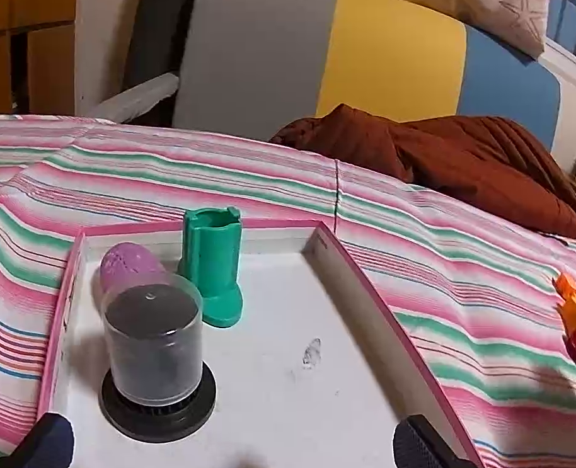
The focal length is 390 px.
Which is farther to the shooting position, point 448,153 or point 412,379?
point 448,153

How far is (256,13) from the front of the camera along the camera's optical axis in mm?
939

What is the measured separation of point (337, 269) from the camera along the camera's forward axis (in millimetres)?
281

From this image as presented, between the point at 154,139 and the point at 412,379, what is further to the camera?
the point at 154,139

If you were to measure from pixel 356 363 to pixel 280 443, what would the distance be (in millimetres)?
75

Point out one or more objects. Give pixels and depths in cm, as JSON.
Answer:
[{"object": "black lid", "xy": [157, 426], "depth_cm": 15.2}, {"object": "teal holder", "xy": [214, 265], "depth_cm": 23.2}, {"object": "white tray", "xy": [337, 265], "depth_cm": 28.2}, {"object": "brown blanket", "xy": [444, 158], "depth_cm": 56.2}]

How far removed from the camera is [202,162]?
0.446m

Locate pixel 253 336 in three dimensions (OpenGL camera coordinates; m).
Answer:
(-0.020, -0.061, -0.227)

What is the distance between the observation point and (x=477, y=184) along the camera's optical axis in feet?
1.741

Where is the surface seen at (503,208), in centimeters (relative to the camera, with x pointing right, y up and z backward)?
(33.2, 5.2, -53.0)

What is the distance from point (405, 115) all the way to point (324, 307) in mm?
890

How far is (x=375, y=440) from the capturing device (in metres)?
0.178

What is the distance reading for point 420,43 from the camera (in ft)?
3.100

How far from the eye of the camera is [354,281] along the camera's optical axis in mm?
260

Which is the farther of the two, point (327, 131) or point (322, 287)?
point (327, 131)

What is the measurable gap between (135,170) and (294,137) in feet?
1.572

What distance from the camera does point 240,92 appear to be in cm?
100.2

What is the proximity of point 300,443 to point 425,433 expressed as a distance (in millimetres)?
98
